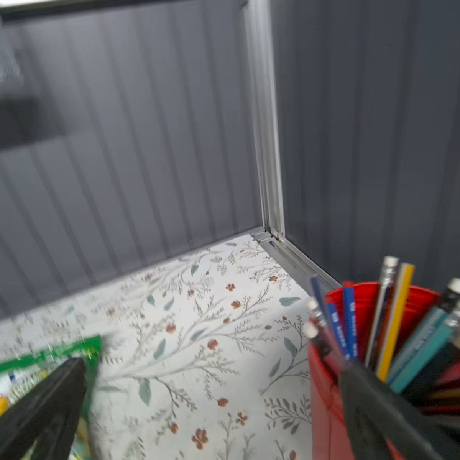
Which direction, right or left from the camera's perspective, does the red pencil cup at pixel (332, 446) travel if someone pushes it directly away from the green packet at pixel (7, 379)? Right
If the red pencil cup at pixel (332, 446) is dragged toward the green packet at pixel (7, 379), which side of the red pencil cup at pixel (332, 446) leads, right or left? Left
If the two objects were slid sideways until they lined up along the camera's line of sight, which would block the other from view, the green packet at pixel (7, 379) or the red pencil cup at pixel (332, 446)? The red pencil cup
